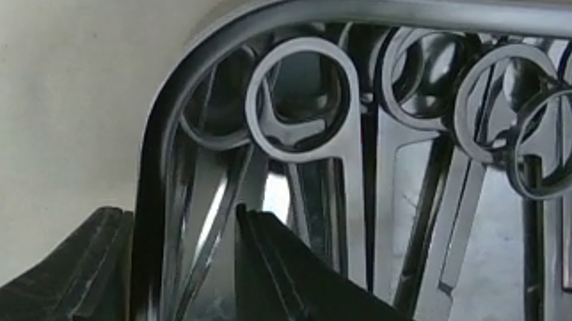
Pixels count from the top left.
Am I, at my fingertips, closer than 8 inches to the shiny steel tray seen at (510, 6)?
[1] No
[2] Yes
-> 2
